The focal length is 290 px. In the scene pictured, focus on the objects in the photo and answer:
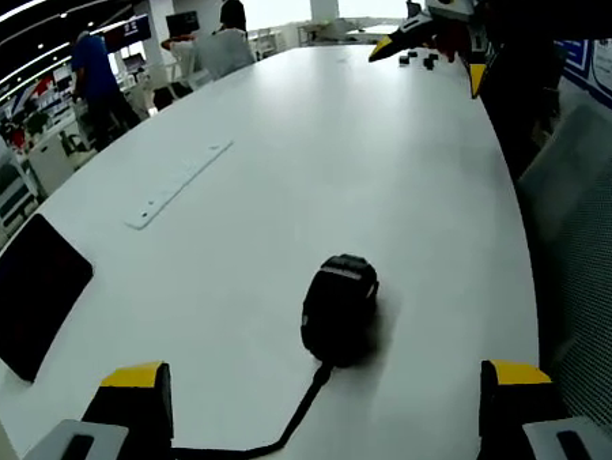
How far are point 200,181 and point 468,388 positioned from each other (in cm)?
52.8

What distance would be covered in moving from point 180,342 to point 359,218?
0.902ft

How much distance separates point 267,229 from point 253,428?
25.5 centimetres

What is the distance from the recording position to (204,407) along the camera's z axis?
0.23 meters

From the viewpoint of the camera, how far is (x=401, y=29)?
0.32 m

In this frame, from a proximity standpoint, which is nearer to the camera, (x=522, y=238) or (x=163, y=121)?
(x=522, y=238)

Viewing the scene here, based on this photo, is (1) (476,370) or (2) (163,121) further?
(2) (163,121)

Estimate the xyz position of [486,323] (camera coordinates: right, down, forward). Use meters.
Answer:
(0.181, 0.097, 0.243)

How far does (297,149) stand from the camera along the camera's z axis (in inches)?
22.15

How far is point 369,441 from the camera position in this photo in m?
0.19

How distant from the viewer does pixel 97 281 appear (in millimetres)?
367

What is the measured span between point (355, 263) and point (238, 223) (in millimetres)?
236

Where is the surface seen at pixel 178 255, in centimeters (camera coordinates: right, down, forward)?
(-18.1, 3.6, 38.4)

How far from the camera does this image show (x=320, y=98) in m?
0.79

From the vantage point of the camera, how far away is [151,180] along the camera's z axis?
569 millimetres

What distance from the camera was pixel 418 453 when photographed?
0.559 ft
